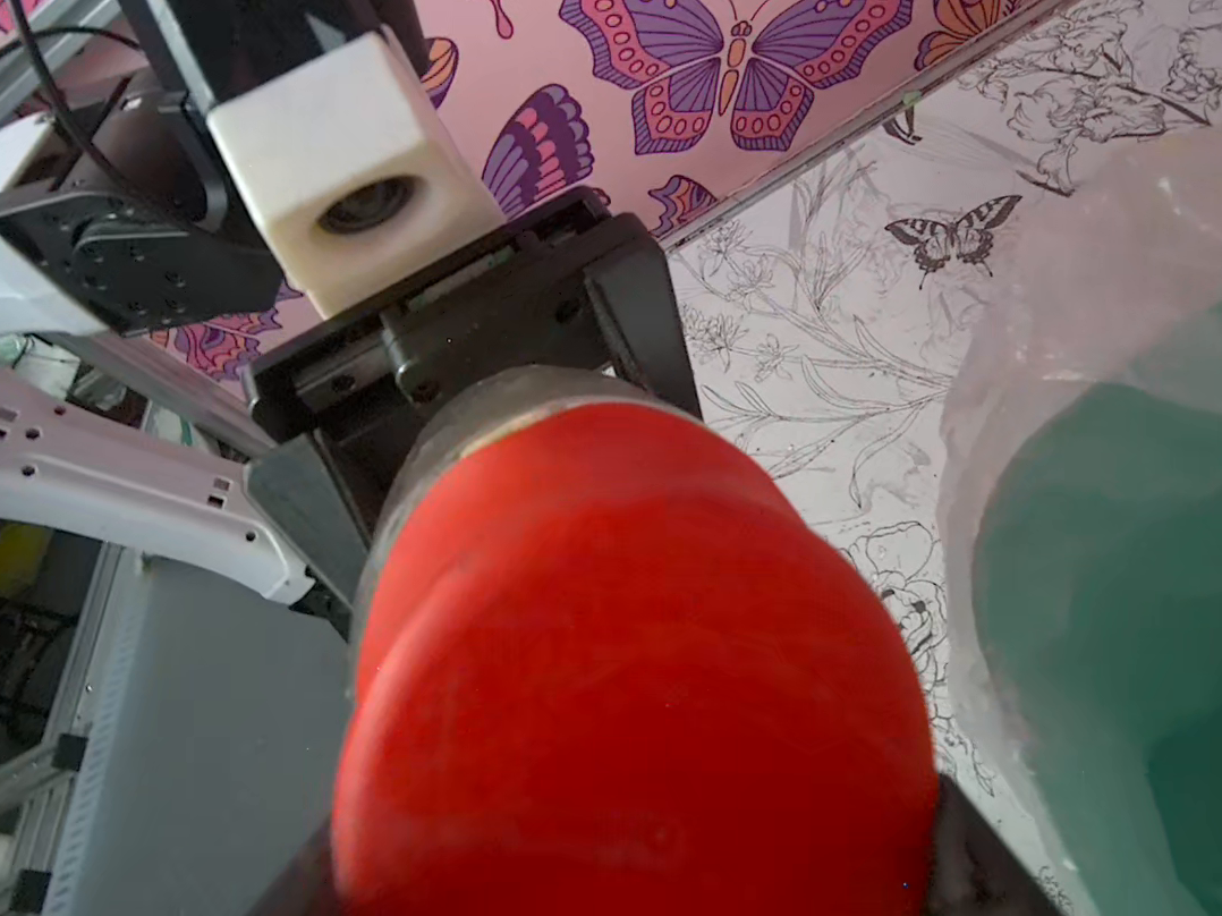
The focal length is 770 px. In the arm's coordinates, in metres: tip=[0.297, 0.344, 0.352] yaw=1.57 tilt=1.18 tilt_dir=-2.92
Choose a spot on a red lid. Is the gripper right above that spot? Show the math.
Red lid: pixel (638, 790)
Going straight down, the gripper lands at: (651, 824)
Offset right in the picture ≈ 0.011 m
Offset up in the picture ≈ -0.002 m
Picture right, in the arm's axes = (cos(yaw), sin(yaw)) = (cos(1.57), sin(1.57)) = (0.001, 1.000)
Picture up, in the arm's axes = (-sin(yaw), cos(yaw)) = (-1.000, 0.001)
Move = offset right × picture right + offset up × picture up = 0.011 × (0.001, 1.000) + (-0.002) × (-1.000, 0.001) = (0.002, 0.011) m
New position = tip + move = (0.297, 0.344) + (0.002, 0.011) = (0.299, 0.355) m
Distance to move = √(0.002² + 0.011²) = 0.011 m
Lined up (within 0.02 m)? 0.011 < 0.02, so yes
